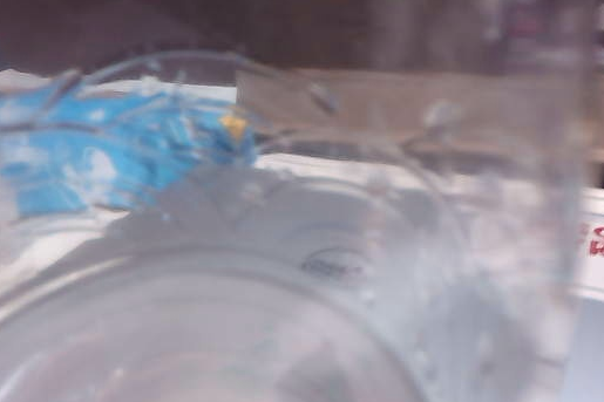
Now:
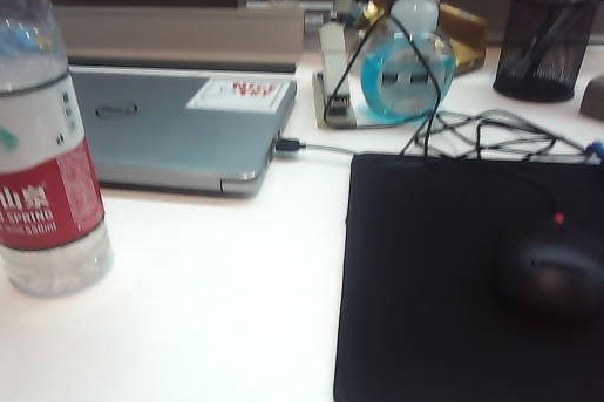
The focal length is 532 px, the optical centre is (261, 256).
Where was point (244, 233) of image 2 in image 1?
out of view
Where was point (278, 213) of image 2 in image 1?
out of view
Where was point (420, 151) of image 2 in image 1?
out of view
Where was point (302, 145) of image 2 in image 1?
out of view
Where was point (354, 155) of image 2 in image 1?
out of view
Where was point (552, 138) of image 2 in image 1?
out of view
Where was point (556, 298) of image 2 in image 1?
out of view
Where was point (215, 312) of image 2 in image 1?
out of view
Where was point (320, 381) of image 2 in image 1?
out of view
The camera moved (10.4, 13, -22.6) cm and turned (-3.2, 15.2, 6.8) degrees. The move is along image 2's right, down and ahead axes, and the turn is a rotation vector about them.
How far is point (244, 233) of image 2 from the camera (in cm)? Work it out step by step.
Match in image 1: out of view, so can't triangulate
Depth by eye ≈ 38.0 cm
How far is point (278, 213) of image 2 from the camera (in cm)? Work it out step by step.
Match in image 1: out of view, so can't triangulate
Depth by eye ≈ 40.1 cm
